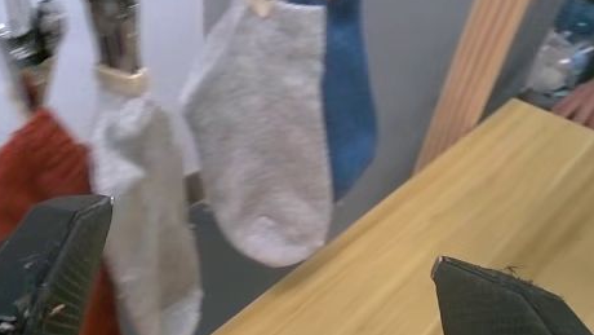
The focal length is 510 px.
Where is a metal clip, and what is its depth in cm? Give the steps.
Position in the image: (27, 51)
Endpoints: (5, 65), (60, 41)
Size in pixels = √((60 - 5)² + (65 - 41)²) = 60 px
Physical size ≈ 2.2 cm
Distance from the camera = focal length · physical size / size in pixels = 510 · 2.2 / 60 = 18.7 cm
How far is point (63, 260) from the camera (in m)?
0.074
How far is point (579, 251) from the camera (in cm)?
37.6
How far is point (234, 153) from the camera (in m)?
0.291
